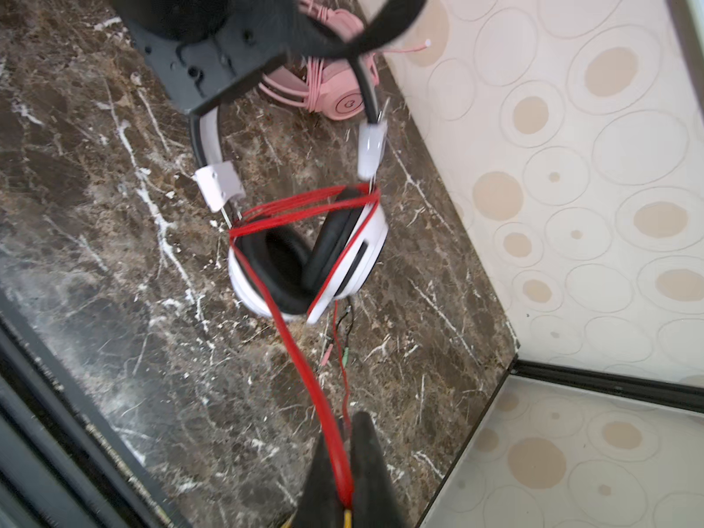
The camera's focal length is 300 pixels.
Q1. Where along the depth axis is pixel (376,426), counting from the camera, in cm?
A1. 52.4 cm.

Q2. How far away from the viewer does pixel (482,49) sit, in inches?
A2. 20.4 in.

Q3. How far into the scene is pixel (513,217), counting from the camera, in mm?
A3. 629 mm.

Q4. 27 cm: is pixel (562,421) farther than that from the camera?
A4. Yes.

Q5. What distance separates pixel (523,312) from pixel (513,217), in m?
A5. 0.236 m.

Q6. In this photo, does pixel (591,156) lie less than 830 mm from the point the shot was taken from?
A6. Yes.

